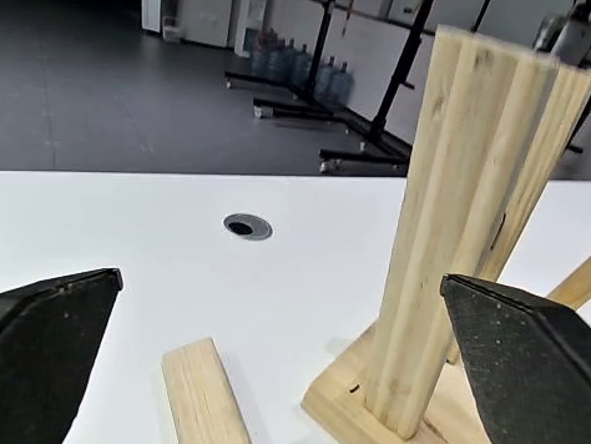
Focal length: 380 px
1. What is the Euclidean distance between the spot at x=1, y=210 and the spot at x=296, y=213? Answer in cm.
31.1
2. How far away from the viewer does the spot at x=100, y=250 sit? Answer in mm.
347
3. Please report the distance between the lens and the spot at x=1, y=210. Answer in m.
0.359
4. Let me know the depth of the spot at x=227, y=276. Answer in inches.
14.2
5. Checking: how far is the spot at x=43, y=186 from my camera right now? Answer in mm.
407
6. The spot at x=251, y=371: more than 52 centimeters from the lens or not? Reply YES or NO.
NO.
